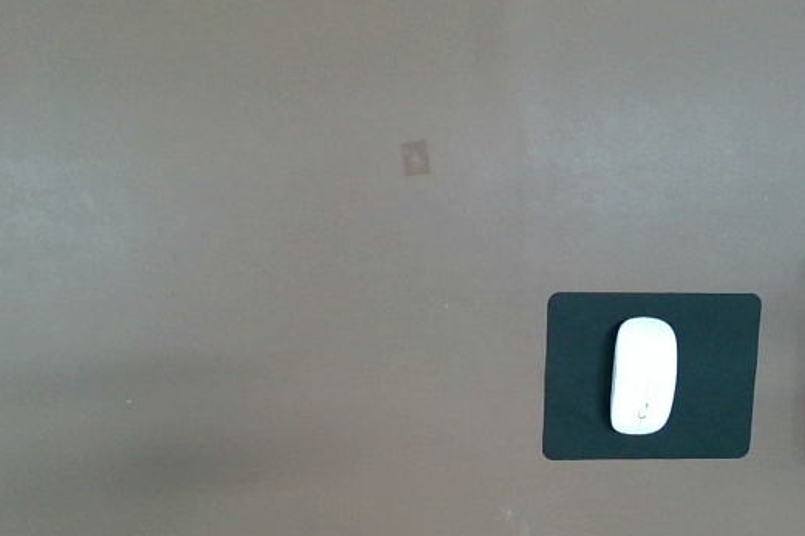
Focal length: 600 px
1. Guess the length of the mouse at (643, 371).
114 millimetres
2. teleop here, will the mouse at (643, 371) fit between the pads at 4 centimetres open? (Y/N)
N
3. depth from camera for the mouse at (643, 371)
559 millimetres
